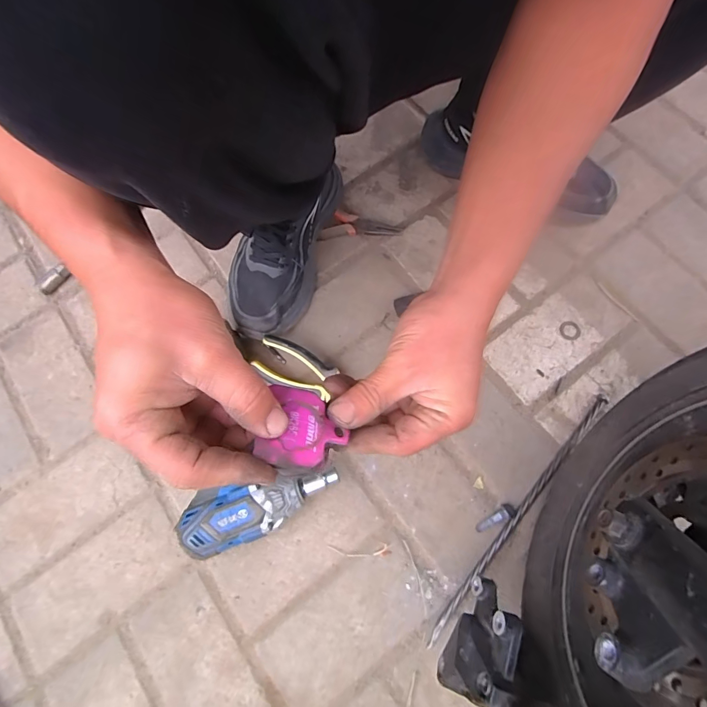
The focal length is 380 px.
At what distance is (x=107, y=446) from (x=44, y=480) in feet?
0.262

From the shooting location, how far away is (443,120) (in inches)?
20.37

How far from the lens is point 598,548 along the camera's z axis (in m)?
0.301

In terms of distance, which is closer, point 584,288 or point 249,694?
point 249,694

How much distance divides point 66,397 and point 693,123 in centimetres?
97.3

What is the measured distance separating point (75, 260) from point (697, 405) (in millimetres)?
439

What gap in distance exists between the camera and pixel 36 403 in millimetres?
483

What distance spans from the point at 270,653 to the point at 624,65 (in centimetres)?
57.5

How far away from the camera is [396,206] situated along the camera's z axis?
552 mm

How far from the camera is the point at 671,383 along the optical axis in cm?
32.8

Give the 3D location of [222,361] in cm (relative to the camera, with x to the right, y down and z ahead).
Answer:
(-6.3, 0.4, 18.4)

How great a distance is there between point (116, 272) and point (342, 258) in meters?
0.365

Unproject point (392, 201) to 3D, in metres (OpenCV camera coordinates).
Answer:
(0.057, -0.221, 0.554)

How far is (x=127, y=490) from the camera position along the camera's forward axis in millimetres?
450

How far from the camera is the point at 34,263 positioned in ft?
1.775

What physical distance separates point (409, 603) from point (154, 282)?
1.329 ft

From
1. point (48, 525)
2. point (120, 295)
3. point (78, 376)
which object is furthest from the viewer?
point (78, 376)

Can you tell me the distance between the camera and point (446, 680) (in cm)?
30.6

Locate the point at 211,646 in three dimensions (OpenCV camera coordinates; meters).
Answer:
(-0.150, 0.309, 0.402)

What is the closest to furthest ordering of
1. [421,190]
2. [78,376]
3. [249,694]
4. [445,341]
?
[445,341]
[249,694]
[78,376]
[421,190]

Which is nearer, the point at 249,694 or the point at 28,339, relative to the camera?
the point at 249,694

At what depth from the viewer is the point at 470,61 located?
47.2 cm
